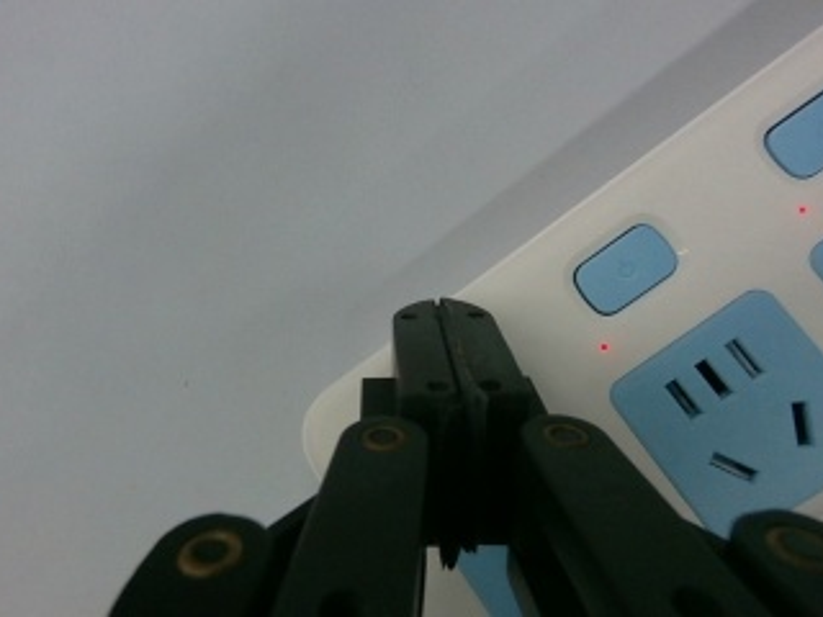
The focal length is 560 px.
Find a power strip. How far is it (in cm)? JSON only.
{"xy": [772, 212], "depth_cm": 10.1}
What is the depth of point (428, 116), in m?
0.147
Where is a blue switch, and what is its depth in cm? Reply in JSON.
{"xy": [633, 263], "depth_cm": 10.5}
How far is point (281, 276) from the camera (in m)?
0.152
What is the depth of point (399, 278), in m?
0.145
